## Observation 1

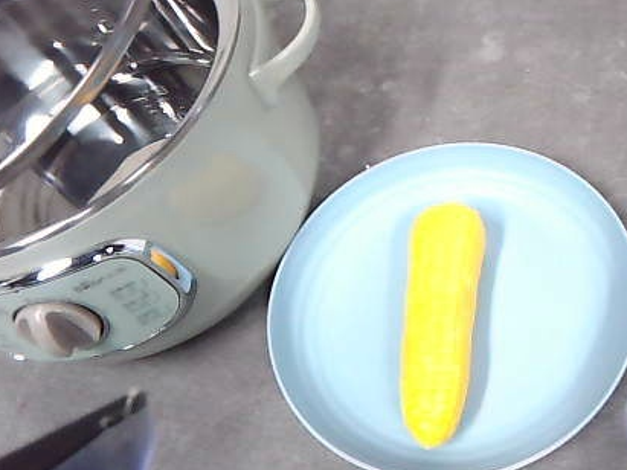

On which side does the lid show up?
Left.

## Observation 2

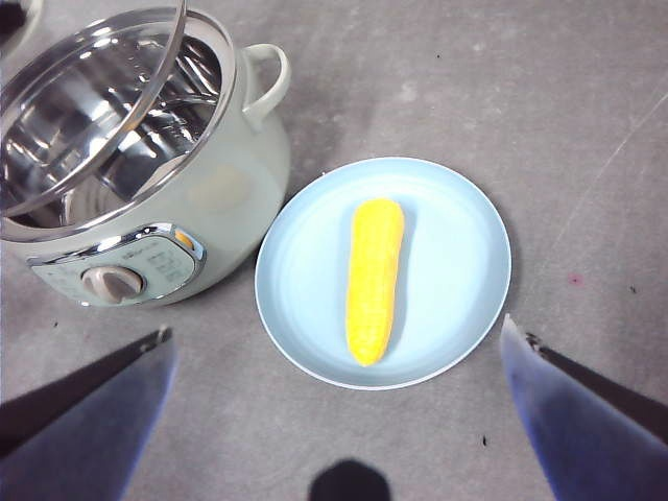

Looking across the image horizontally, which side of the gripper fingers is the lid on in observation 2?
Left.

